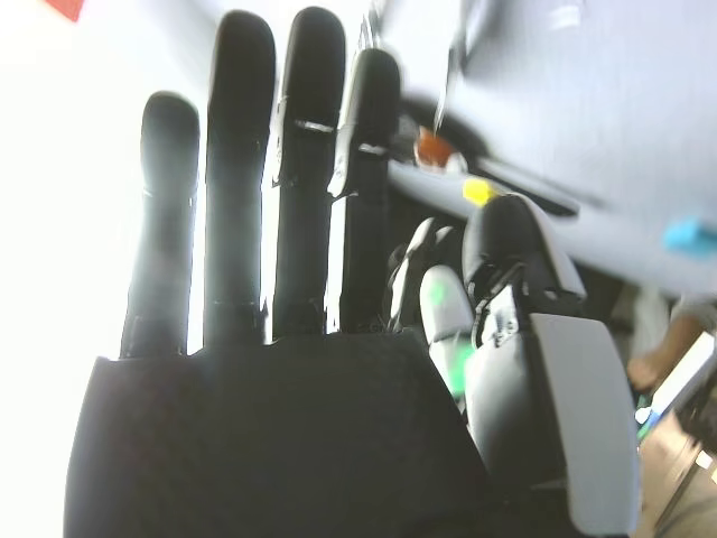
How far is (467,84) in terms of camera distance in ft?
0.856

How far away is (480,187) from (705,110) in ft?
1.025

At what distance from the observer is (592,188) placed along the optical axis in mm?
328

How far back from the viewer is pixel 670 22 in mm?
139

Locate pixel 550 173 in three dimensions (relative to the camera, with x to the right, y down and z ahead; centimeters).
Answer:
(18.2, -11.0, 33.5)

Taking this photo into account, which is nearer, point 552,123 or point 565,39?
point 565,39

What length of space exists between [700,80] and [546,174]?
0.605 ft

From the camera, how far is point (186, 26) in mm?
349

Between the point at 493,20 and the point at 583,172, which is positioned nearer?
the point at 493,20

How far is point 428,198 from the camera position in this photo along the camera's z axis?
2.392 ft

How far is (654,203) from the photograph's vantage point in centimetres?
29.6

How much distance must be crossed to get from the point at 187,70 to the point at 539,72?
358 mm

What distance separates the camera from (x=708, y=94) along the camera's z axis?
0.165m

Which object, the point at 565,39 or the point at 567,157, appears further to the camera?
the point at 567,157

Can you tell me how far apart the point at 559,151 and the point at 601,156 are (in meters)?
0.032

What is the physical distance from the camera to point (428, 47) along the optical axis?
0.237 meters

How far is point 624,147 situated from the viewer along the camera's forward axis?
24.1 centimetres

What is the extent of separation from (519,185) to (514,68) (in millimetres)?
186

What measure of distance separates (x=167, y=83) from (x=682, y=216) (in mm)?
524

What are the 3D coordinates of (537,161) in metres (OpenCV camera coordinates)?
(0.163, -0.117, 0.324)

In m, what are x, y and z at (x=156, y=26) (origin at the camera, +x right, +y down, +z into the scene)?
(-0.201, -0.259, 0.335)
